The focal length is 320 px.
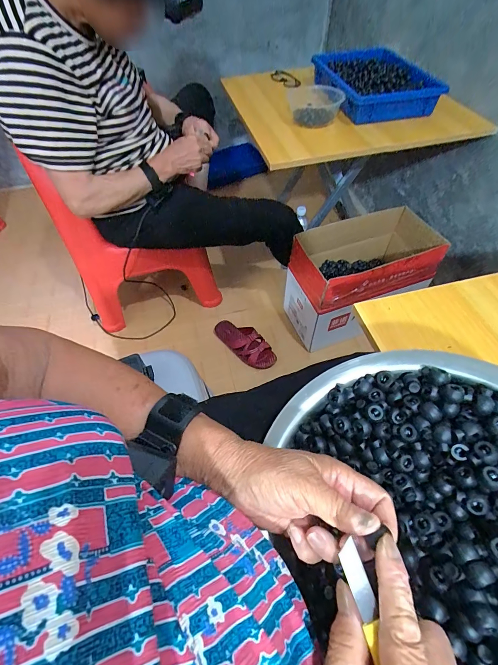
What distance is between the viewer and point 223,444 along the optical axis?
0.262 m

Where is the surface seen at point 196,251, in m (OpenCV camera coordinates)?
(-0.154, -0.239, 0.933)

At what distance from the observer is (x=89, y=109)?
0.606 meters

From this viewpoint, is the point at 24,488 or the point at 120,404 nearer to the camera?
the point at 24,488

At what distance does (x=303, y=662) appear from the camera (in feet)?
0.653

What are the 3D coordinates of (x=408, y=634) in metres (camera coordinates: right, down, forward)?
(0.087, 0.164, 0.171)

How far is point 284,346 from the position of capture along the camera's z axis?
1051mm

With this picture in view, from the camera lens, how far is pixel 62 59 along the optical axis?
52.8 cm

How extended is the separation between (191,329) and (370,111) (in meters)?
0.809

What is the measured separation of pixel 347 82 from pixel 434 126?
325mm

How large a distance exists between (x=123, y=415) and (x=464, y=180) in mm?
1142

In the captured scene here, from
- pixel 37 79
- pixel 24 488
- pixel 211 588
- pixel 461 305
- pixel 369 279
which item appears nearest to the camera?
pixel 24 488

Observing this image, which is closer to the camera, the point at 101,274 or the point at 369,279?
the point at 369,279

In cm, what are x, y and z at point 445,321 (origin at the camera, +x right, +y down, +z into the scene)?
(27.9, -1.6, 44.6)

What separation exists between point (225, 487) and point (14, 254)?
1.522 m

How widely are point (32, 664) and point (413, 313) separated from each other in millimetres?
487

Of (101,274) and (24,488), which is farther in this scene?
(101,274)

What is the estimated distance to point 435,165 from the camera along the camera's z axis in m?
1.031

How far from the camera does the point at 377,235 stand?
1.015m

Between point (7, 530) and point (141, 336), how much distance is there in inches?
38.49

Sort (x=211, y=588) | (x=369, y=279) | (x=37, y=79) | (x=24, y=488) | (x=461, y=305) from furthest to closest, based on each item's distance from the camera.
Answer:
1. (x=369, y=279)
2. (x=37, y=79)
3. (x=461, y=305)
4. (x=211, y=588)
5. (x=24, y=488)

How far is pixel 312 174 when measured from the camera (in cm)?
129.9

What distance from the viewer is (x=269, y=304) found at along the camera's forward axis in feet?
3.747
